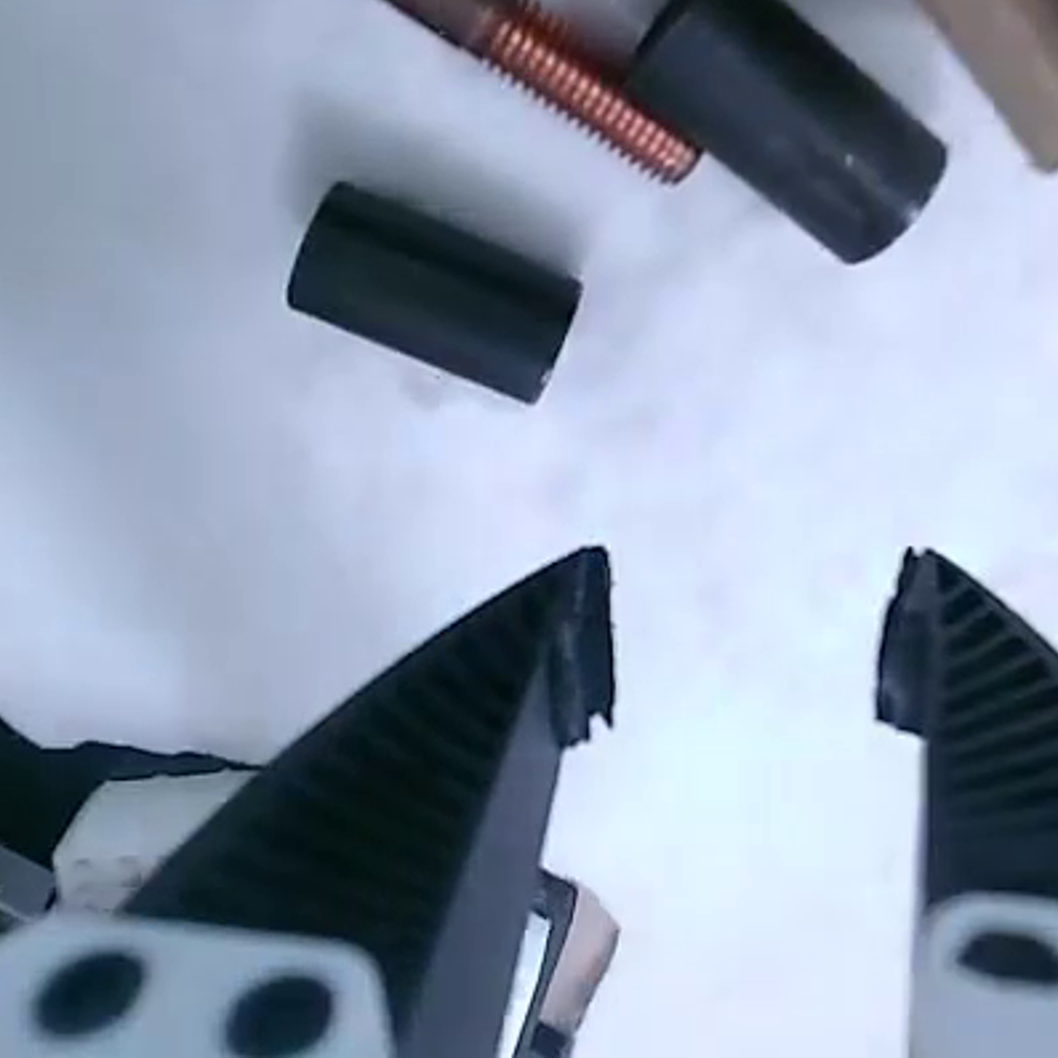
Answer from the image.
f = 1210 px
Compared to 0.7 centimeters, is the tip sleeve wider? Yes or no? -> Yes.
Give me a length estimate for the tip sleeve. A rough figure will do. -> 3 centimeters.
